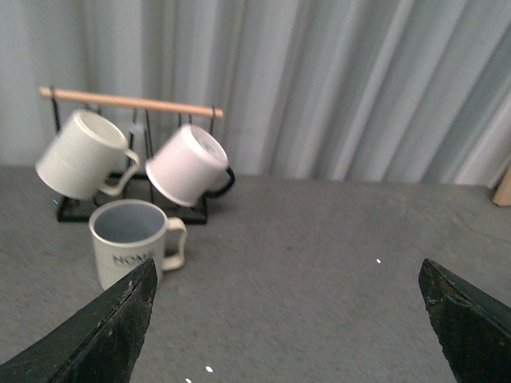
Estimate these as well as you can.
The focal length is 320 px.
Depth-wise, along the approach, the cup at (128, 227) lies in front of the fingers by 26 centimeters.
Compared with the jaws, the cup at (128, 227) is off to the left.
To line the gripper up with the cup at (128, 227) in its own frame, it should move 18 centimeters left and 18 centimeters down.
